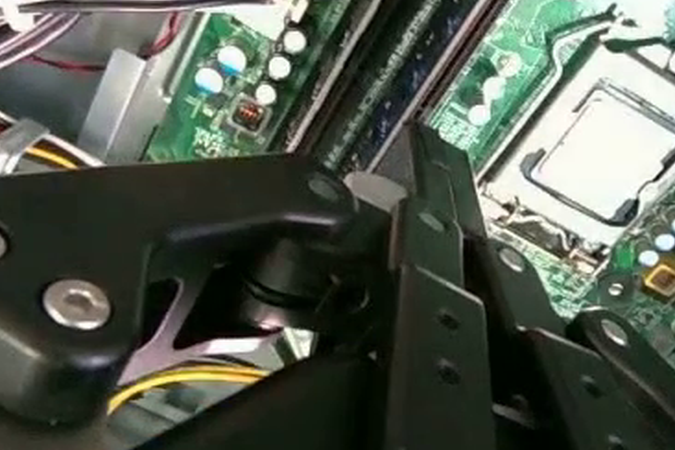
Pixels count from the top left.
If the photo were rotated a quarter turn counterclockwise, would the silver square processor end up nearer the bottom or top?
top
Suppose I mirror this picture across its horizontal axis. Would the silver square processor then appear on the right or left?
right
